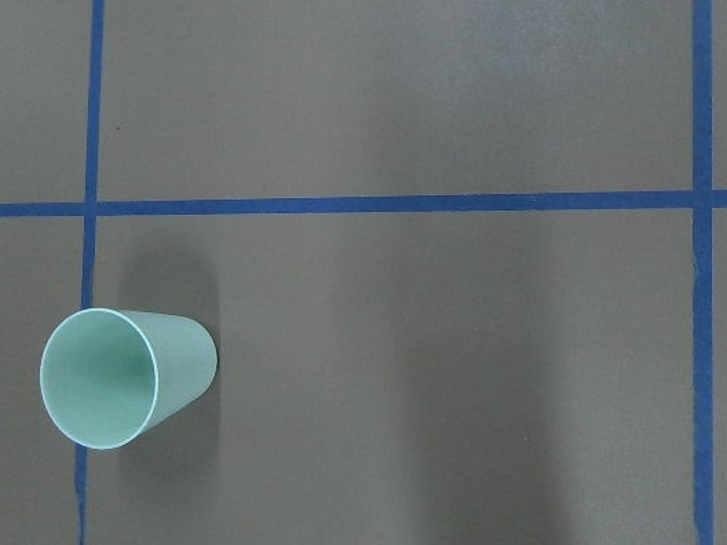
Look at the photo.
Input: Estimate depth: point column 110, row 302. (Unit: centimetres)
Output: Its depth is about 45.9 centimetres.
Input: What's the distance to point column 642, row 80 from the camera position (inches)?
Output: That's 14.2 inches.
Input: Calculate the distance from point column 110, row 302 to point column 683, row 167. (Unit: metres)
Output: About 0.386 metres apart.
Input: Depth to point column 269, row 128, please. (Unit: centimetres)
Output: Close to 42.6 centimetres.
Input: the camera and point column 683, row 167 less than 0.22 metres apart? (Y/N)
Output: N.
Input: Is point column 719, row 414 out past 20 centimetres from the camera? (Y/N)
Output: Y.
